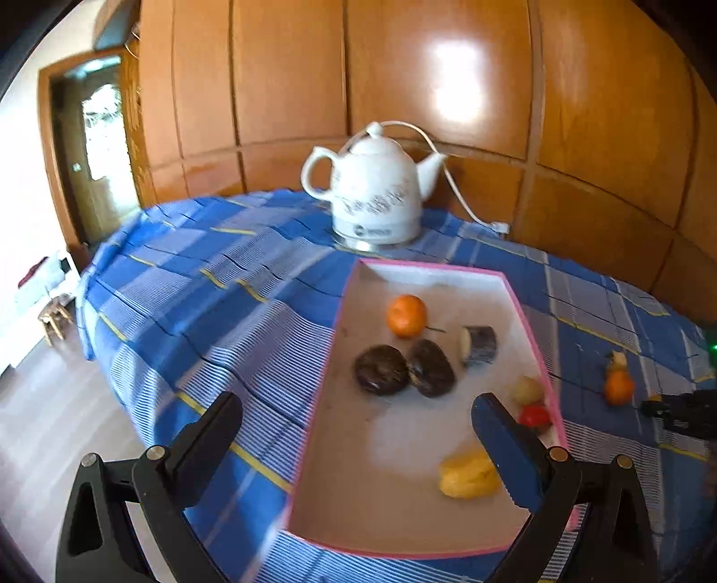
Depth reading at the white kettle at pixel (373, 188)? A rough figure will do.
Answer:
37 cm.
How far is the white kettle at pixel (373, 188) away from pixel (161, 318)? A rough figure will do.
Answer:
34 cm.
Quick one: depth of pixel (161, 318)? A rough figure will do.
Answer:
29 cm.
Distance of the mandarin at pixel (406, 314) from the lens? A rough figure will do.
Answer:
25 cm.
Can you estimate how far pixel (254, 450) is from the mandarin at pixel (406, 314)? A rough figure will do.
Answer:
18 cm.
